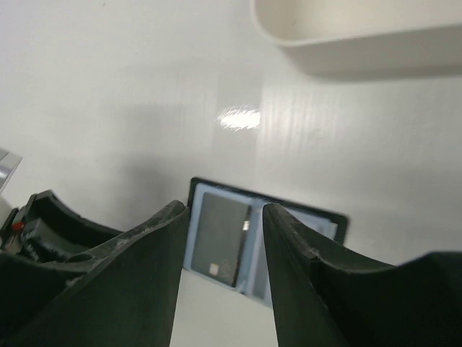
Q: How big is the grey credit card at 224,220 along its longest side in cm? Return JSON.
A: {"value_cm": 8.6}
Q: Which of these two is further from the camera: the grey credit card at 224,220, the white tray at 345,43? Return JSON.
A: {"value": "grey credit card"}
